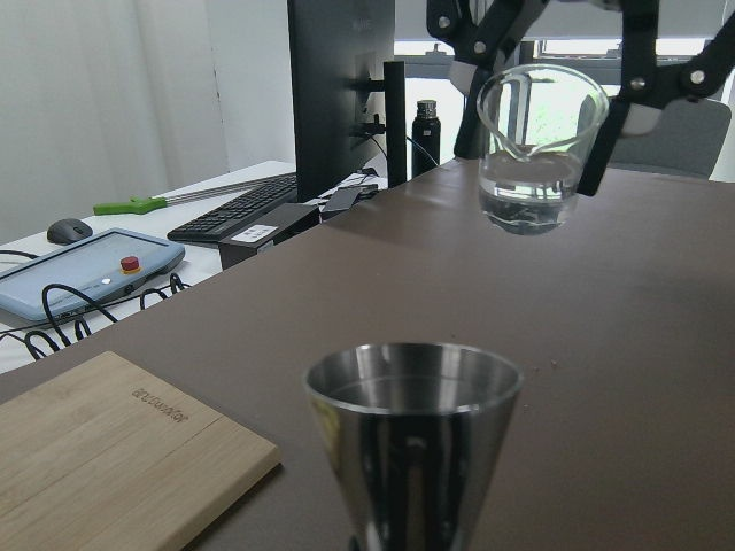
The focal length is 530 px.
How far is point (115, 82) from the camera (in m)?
2.341
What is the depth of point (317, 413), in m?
0.106
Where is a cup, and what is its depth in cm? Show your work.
Position in the image: (565, 108)
Endpoints: (542, 64), (542, 232)
Span in the image = 232 - 64 = 168 px
Actual span ≈ 6.4 cm
Depth = focal length × actual span / span in the image = 530 × 6.4 / 168 = 20.2 cm
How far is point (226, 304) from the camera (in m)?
0.649
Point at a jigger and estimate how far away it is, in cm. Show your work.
Position in the image: (411, 416)
Endpoints: (326, 447), (500, 447)
Span in the image = 500 - 326 = 174 px
Actual span ≈ 3.3 cm
Depth = focal length × actual span / span in the image = 530 × 3.3 / 174 = 10.1 cm
